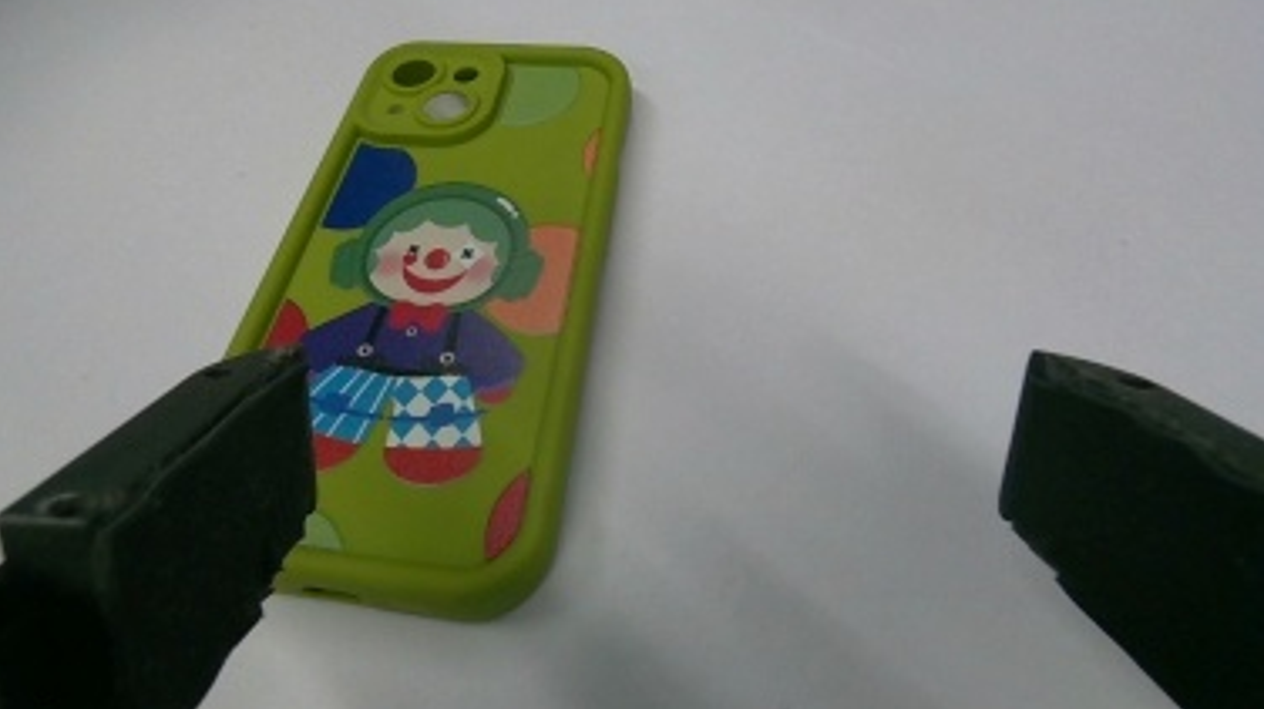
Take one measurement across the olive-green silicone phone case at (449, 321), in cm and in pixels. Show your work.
Physical size: about 7.5 cm
Endpoints: (259, 289), (587, 345)
Apparent size = sqrt((587 - 259)^2 + (345 - 289)^2) = 333 px
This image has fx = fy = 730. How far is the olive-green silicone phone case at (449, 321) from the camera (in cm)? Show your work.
Depth = focal length * physical size / apparent size = 730 * 7.5 / 333 = 16.4 cm
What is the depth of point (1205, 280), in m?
0.16
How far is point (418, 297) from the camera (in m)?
0.16
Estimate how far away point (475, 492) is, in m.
0.13
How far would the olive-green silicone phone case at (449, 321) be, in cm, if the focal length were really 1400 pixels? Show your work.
Depth = focal length * physical size / apparent size = 1400 * 7.5 / 333 = 31.5 cm
